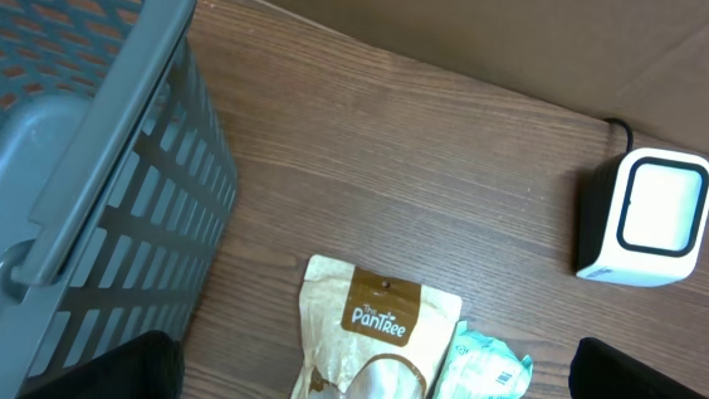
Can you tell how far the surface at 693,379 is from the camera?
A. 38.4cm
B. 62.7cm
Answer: A.
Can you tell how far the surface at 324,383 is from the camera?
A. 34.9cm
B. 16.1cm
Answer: A.
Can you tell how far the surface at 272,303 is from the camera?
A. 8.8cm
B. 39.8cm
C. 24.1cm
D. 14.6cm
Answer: B.
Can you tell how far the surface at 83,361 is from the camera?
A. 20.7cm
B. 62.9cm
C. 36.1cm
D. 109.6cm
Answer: A.
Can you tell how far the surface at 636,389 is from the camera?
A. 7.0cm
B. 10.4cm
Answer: A.
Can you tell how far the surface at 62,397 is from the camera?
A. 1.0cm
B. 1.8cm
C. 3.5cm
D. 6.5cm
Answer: D.
